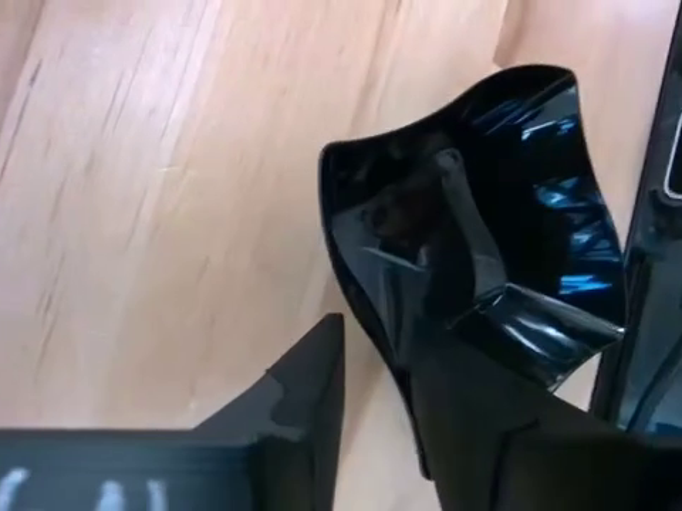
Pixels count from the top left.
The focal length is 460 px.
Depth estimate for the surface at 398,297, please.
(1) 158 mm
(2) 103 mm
(2)
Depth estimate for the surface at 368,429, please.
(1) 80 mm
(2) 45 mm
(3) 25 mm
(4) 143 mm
(4)
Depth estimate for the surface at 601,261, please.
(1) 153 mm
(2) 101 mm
(2)
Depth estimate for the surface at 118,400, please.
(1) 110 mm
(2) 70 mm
(1)
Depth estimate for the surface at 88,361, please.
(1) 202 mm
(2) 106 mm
(2)
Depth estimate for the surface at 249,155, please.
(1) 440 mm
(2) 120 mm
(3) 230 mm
(2)
